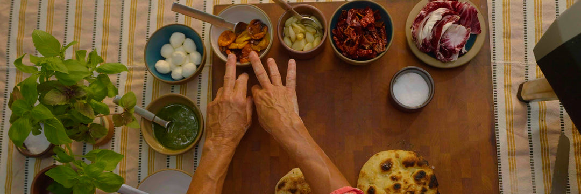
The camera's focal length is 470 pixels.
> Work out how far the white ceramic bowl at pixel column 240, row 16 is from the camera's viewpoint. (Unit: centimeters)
Approximately 90.8 centimeters.
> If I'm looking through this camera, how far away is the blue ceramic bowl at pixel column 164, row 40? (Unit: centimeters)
Approximately 94.5 centimeters.
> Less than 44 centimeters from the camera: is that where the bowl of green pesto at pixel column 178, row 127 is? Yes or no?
No.
